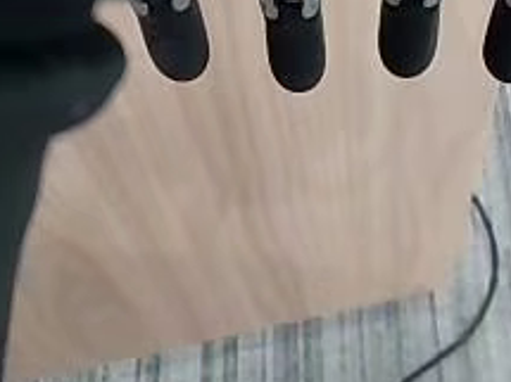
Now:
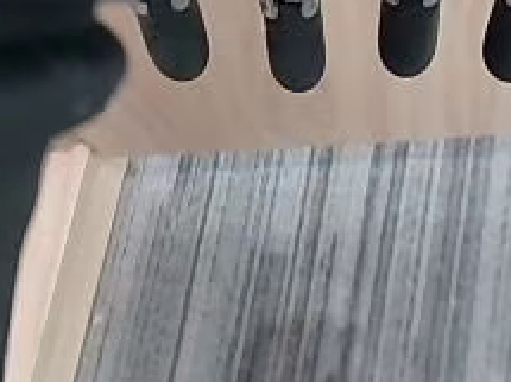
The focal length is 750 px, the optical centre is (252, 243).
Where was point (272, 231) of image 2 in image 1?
out of view
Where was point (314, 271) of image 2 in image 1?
out of view
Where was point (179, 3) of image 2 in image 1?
on the gripper
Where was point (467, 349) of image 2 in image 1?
out of view
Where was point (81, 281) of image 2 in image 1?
out of view
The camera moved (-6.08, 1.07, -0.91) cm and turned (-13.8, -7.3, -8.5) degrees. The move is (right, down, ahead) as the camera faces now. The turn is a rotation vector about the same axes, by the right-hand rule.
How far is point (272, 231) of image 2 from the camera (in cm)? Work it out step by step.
Same point in image 1: out of view, so can't triangulate
Estimated depth ≈ 61.4 cm
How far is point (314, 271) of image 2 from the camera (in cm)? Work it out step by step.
Same point in image 1: out of view, so can't triangulate
Estimated depth ≈ 60.1 cm
